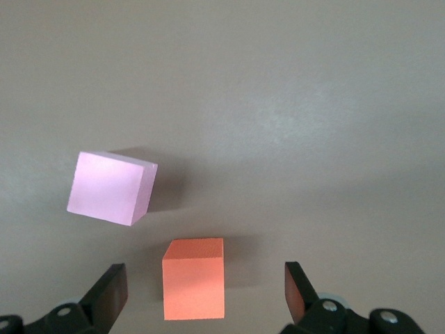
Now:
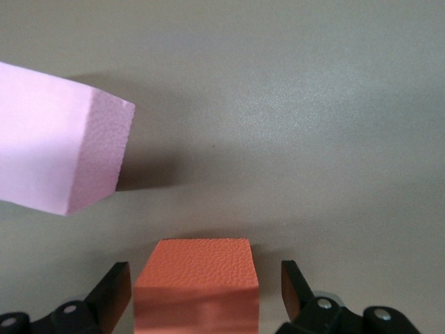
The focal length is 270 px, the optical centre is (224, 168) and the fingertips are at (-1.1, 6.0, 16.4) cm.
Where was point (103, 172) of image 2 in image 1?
[143, 203]
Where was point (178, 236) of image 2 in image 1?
[182, 237]
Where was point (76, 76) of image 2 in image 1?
[124, 148]
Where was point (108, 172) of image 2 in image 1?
[145, 203]
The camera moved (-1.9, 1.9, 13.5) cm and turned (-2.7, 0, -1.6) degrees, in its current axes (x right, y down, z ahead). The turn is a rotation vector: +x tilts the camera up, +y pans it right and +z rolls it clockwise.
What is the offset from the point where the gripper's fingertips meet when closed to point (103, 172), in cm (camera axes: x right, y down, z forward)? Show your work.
In image 1: (143, 203)
Lens distortion: small
With the camera's turn undone = (143, 203) rotated by (2.7, 0, 1.6) degrees = (143, 188)
Disparity in x = 143 - 103 = 40 px
Pixels from centre = 143 - 224 = -81 px
Depth = (focal length * move right - pixels from centre * move ahead) / disparity = (270 * (-1.9) - (-81) * 13.5) / 40 = (-513 - (-1093.5)) / 40 = 580.5 / 40 = 14.5 cm
Right of the camera = (x - centre x) * depth / focal length = (103 - 224) * 14.5 / 270 = -6.5 cm
Down from the camera = (y - centre y) * depth / focal length = (172 - 168) * 14.5 / 270 = 0.2 cm
From the fingertips = (right, down, depth) - fingertips = (-6.5, 0.2, 14.5) - (-1.1, 6.0, 16.4) = (-5.4, -5.8, -1.9) cm
Between the fingers? no
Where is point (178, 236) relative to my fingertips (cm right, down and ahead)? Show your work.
In image 1: (182, 237)
Lens distortion: small, but there's too little parallax to triangulate reliably
Depth: about 18.2 cm
Right of the camera = (x - centre x) * depth / focal length = (178 - 224) * 18.2 / 270 = -3.1 cm
Down from the camera = (y - centre y) * depth / focal length = (236 - 168) * 18.2 / 270 = 4.6 cm
From the fingertips = (right, down, depth) - fingertips = (-3.1, 4.6, 18.2) - (-1.1, 6.0, 16.4) = (-2.0, -1.4, 1.8) cm
Between the fingers? no
